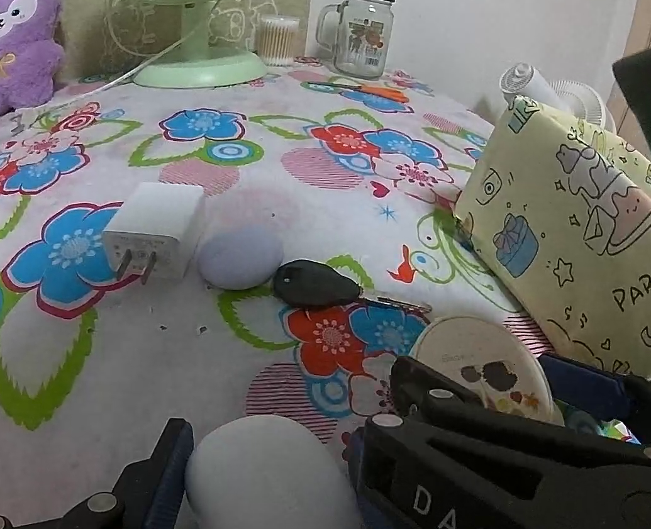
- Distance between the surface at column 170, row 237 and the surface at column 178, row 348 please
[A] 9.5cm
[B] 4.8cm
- [B] 4.8cm
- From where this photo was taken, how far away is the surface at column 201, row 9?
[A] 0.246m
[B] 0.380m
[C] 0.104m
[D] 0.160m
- [B] 0.380m
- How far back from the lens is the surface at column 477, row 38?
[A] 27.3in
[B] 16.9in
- [A] 27.3in
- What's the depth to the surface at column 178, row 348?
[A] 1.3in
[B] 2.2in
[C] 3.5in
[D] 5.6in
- [D] 5.6in
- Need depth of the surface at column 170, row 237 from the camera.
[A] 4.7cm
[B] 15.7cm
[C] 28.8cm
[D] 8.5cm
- [B] 15.7cm
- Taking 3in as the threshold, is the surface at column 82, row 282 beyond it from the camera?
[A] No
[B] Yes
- [B] Yes
